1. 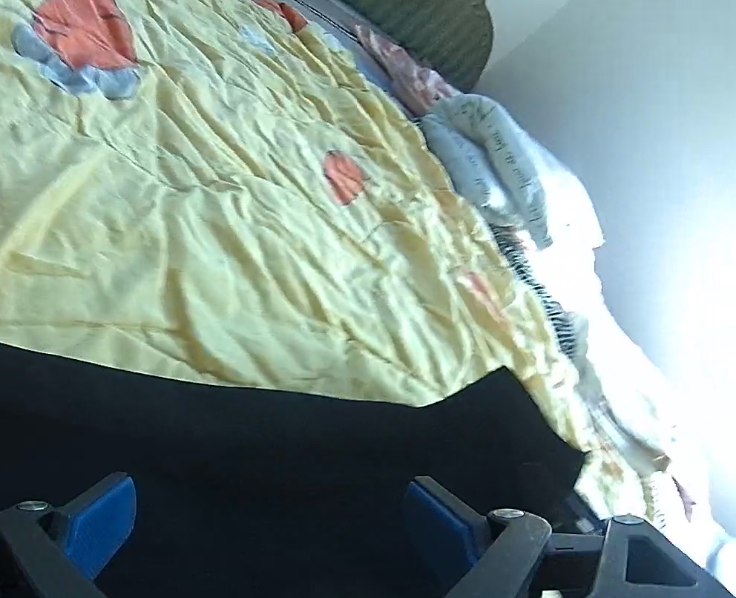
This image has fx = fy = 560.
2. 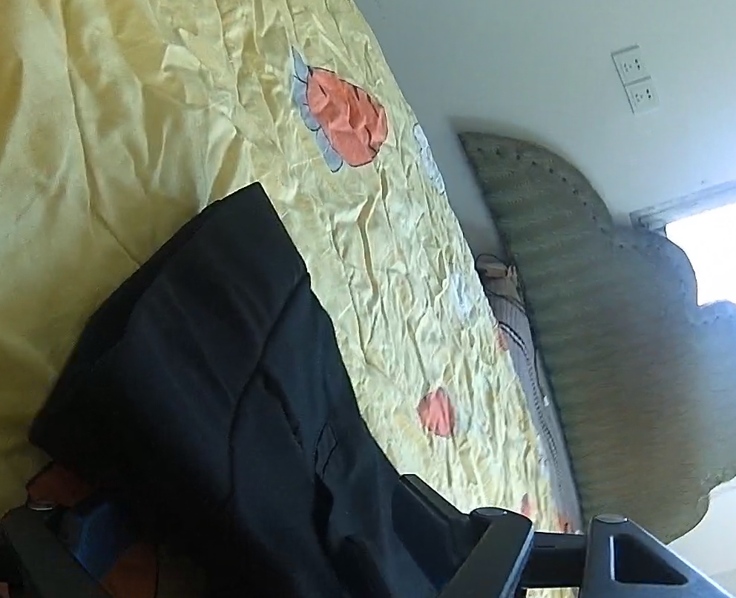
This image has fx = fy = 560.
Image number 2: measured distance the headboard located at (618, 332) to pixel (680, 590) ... 1.71 m
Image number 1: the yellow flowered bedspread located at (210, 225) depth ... 0.30 m
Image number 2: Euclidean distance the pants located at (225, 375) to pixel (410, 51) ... 1.44 m
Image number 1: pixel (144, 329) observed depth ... 0.23 m
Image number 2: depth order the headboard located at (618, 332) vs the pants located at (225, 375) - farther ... The headboard
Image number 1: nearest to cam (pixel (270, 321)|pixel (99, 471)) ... Pixel (99, 471)
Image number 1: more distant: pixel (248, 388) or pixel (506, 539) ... Pixel (248, 388)
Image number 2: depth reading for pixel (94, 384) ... 0.11 m
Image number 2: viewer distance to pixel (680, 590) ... 0.07 m
